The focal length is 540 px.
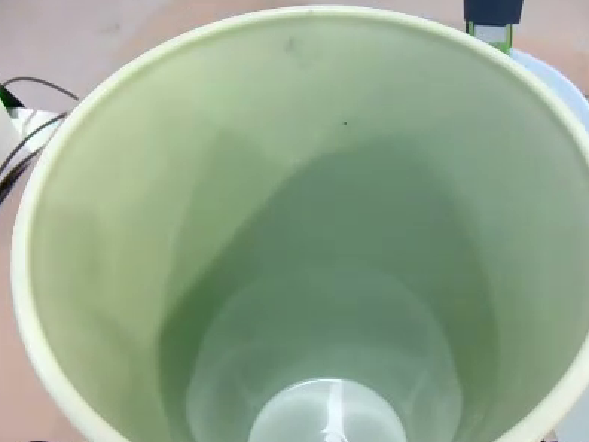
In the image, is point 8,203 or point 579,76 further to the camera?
point 579,76

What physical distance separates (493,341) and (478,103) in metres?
0.06

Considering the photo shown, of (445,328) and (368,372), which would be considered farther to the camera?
(368,372)

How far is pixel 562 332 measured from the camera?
0.08 metres

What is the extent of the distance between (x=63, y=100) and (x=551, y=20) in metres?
1.97

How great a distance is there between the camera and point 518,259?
0.11m

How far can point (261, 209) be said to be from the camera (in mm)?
139

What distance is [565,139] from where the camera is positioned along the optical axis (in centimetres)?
8.9

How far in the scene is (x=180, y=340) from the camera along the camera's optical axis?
5.40 inches

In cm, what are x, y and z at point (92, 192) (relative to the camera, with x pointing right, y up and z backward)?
(-4.0, 0.5, -10.2)

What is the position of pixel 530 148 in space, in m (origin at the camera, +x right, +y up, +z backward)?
(0.046, 0.014, -0.098)

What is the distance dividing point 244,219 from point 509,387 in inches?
3.00

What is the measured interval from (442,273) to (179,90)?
0.261 feet

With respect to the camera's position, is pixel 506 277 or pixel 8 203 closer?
pixel 506 277

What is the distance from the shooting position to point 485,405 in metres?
0.12

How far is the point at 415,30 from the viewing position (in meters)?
0.11

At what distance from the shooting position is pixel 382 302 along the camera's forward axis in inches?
6.22

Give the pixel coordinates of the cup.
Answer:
(326, 247)
